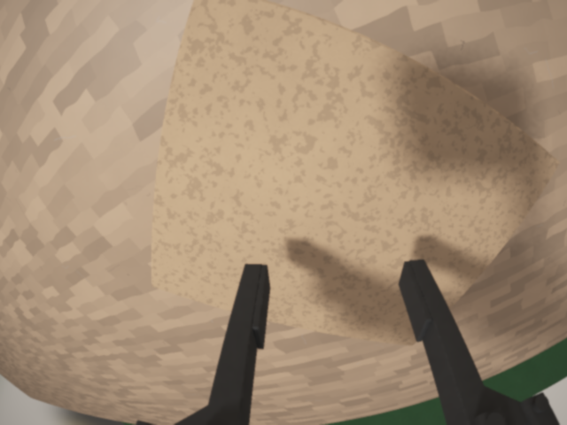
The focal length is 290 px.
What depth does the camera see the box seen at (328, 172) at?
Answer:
10.4 cm
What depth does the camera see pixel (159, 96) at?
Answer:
11.9 cm
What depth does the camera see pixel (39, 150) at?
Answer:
13.6 cm
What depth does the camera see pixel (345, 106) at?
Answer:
9.1 cm
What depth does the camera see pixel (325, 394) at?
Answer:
27.1 cm
